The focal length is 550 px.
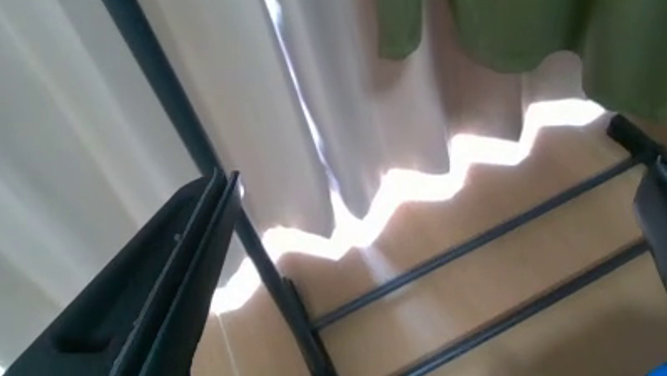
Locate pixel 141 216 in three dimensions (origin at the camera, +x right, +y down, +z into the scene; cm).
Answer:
(-30.2, 4.6, 90.6)

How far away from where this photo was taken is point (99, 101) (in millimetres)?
718

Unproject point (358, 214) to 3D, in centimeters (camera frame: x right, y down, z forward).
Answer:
(4.9, 5.1, 103.3)

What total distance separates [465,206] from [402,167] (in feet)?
0.467

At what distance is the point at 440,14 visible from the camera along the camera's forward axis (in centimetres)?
77.4

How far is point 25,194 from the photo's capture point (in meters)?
0.775

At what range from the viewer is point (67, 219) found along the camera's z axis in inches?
32.77

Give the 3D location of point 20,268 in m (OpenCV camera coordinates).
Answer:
(-0.474, 0.124, 0.884)

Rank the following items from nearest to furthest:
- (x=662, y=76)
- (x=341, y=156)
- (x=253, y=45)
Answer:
(x=662, y=76) → (x=253, y=45) → (x=341, y=156)

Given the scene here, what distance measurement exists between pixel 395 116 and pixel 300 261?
32.6 centimetres

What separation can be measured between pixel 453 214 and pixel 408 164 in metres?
0.129

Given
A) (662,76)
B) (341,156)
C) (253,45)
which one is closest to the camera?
(662,76)

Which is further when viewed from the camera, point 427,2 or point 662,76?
point 427,2

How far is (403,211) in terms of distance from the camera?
1.050 metres

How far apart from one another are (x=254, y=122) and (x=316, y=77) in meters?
0.117

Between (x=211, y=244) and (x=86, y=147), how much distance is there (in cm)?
71.2

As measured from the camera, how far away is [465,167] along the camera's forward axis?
1.072 metres

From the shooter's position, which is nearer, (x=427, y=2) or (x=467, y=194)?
(x=427, y=2)

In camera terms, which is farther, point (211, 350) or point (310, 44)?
point (211, 350)

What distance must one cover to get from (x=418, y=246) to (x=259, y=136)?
1.162 ft

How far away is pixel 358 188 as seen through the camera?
38.95 inches

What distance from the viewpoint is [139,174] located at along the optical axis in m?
0.829

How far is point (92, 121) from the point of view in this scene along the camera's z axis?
74.8 cm
